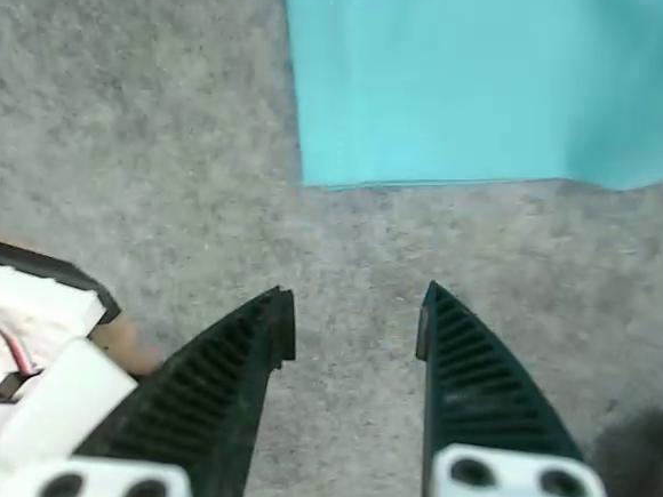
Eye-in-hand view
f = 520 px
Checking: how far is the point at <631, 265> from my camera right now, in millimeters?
About 154 mm

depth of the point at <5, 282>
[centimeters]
About 17.4 cm

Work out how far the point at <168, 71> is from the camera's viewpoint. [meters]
About 0.139 m

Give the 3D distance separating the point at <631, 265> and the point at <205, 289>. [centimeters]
About 13.4 cm

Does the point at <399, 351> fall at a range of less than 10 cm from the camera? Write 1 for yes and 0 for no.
0

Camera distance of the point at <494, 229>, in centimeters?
About 15.3 cm

